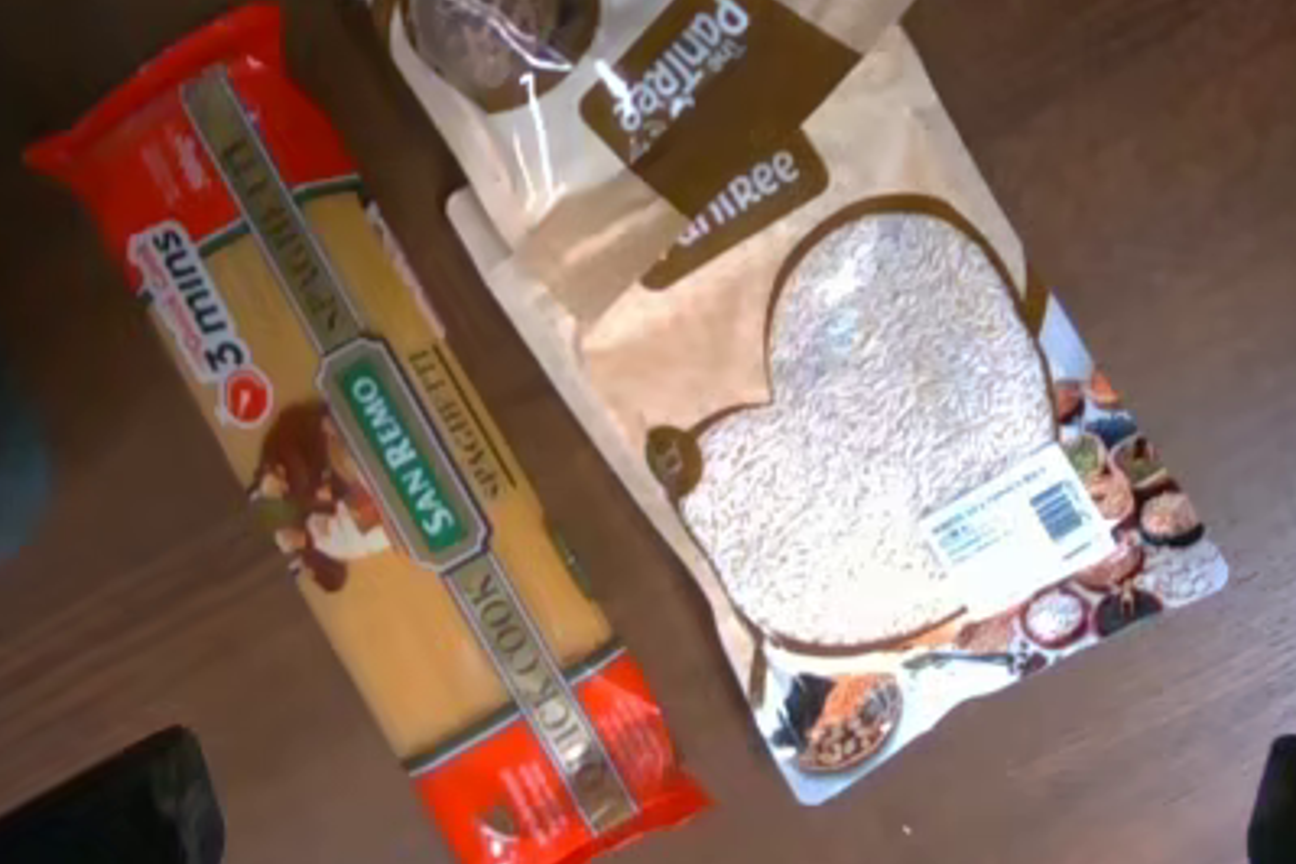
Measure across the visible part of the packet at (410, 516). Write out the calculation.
Physical size: about 29.7 cm
Endpoints: (144, 71), (608, 845)
Size in the image = sqrt((608 - 144)^2 + (845 - 71)^2) = 902 px
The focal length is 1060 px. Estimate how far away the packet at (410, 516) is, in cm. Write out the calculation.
Distance = focal length * physical size / size in the image = 1060 * 29.7 / 902 = 34.9 cm
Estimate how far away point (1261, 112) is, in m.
0.333
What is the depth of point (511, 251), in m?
0.338
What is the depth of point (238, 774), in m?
0.385
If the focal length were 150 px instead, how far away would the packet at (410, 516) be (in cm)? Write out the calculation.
Distance = focal length * physical size / size in the image = 150 * 29.7 / 902 = 4.9 cm
